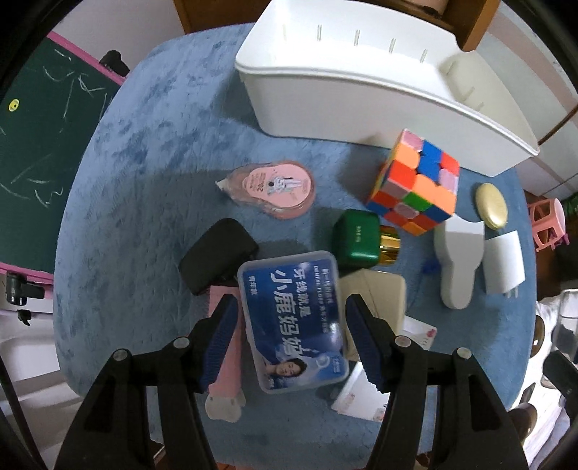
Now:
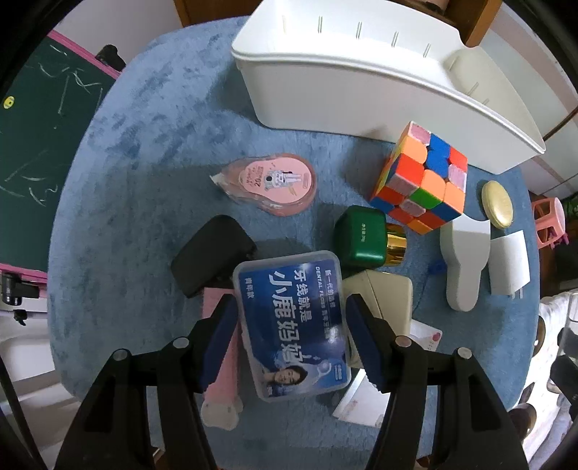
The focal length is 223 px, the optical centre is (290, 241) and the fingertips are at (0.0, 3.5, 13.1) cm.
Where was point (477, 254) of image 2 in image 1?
[470, 254]
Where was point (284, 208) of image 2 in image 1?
[285, 211]
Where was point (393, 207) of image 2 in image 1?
[388, 210]
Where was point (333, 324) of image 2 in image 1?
[331, 319]
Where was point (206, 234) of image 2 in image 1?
[212, 236]
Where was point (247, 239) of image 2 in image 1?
[250, 240]
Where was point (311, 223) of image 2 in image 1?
[310, 225]
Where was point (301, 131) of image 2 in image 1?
[301, 138]
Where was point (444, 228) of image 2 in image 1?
[437, 229]
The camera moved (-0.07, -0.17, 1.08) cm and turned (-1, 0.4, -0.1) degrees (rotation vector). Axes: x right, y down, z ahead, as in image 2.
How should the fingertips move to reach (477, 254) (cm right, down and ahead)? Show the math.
In image 1: (470, 254)
Lens distortion: too large to triangulate
Depth by eye ≈ 13.6 cm
Right of the camera ≈ 15.6 cm
Down from the camera ≈ 1.1 cm
Offset = (right, down, depth) - fingertips = (15.6, 1.1, 13.6) - (0.0, 3.5, 13.1) = (15.6, -2.4, 0.5) cm
Between the fingers? no
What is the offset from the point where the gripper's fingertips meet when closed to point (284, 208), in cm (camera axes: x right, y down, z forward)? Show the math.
In image 1: (285, 211)
Lens distortion: small
Corrected for the turn = (285, 211) rotated by (1, -0.4, 0.1) degrees = (283, 207)
Shift in x = 283 - 284 = -1 px, too small to triangulate
Depth by eye ≈ 15.0 cm
Right of the camera = (x - centre x) × depth / focal length = (284 - 290) × 15.0 / 223 = -0.4 cm
Down from the camera = (y - centre y) × depth / focal length = (208 - 241) × 15.0 / 223 = -2.2 cm
Offset = (right, down, depth) - fingertips = (-0.4, -2.2, 15.0) - (0.0, 3.5, 13.1) = (-0.4, -5.7, 1.9) cm
Between the fingers? no
